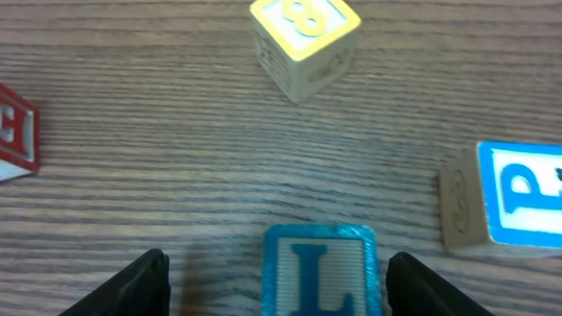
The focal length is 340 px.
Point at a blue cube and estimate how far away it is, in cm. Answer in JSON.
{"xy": [321, 288], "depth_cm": 8.7}
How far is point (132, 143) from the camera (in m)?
0.136
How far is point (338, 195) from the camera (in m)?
0.127
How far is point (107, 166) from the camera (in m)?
0.133
